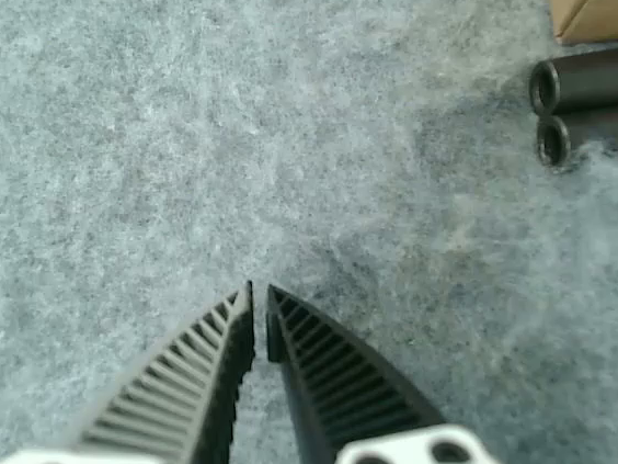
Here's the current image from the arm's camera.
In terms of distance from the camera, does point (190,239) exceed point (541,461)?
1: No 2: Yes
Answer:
2
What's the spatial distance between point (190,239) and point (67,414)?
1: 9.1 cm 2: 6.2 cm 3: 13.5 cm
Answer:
2
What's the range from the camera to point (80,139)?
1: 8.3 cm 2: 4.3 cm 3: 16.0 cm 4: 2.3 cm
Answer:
3
